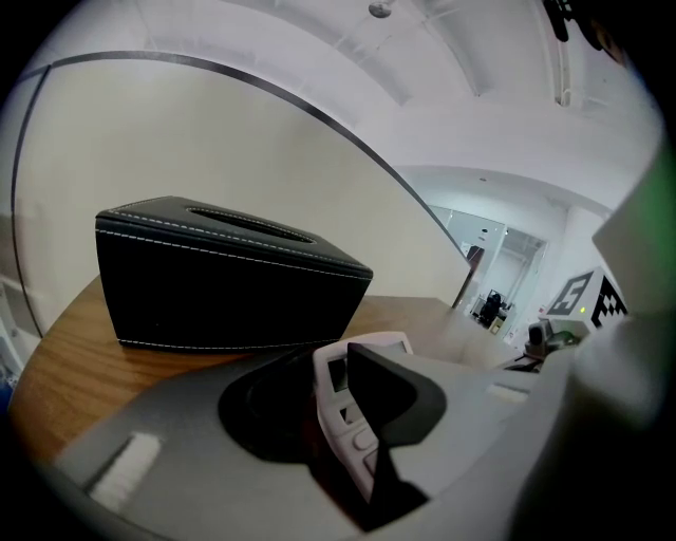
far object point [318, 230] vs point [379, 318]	Point [379, 318].
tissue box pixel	[222, 280]
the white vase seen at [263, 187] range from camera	Can't see any white vase.
